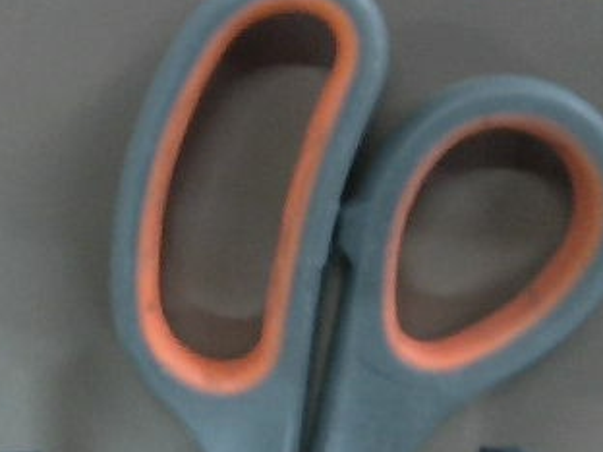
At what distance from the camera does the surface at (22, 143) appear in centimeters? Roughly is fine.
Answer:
15
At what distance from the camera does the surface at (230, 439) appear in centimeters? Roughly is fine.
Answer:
15
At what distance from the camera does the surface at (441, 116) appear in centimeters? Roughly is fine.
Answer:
15
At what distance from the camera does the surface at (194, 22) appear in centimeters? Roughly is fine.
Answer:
14
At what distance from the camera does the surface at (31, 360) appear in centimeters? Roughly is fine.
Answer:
15
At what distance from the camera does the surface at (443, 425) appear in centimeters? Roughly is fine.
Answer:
16
